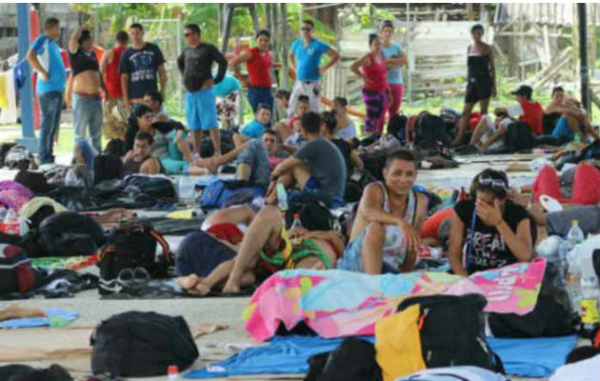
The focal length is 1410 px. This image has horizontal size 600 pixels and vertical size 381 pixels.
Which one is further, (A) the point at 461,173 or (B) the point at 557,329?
(A) the point at 461,173

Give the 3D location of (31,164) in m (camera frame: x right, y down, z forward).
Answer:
(-3.25, -0.32, 17.03)

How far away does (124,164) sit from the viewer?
50.8ft

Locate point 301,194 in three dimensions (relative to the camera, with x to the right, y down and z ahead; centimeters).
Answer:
(1, 4, 1266)

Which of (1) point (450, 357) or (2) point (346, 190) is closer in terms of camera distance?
(1) point (450, 357)

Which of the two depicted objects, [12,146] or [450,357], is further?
[12,146]

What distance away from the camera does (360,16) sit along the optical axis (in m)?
32.4

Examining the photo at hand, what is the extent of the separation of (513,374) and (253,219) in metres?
2.87

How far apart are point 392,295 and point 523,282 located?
2.45 feet

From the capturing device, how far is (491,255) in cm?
881

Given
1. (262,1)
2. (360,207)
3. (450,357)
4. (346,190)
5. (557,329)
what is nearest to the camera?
(450,357)

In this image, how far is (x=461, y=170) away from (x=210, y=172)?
129 inches

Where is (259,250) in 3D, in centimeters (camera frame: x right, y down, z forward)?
(-27, 39, 930)

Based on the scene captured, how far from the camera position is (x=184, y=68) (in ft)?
59.6

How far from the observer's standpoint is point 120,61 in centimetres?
1914

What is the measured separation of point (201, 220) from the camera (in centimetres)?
1276

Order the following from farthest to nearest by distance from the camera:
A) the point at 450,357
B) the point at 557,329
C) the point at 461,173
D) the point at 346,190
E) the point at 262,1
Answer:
the point at 262,1 → the point at 461,173 → the point at 346,190 → the point at 557,329 → the point at 450,357

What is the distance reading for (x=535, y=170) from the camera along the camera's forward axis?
15781 millimetres

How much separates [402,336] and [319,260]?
10.0 ft

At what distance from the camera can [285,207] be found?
12.1 meters

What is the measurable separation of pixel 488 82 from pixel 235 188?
8.89 m

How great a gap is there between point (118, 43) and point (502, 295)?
12721 millimetres

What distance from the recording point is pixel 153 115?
1689 cm
